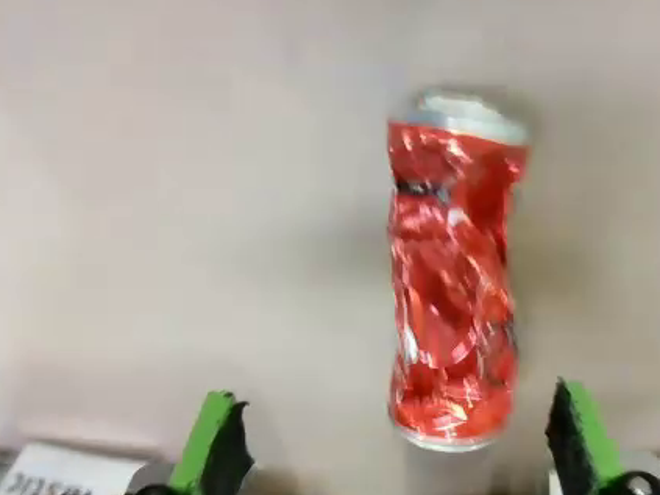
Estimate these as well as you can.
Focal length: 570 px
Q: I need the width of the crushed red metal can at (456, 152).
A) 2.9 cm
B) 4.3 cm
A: B) 4.3 cm
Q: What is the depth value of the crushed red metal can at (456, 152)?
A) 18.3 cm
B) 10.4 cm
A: A) 18.3 cm
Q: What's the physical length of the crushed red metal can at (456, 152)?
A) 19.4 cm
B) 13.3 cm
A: B) 13.3 cm
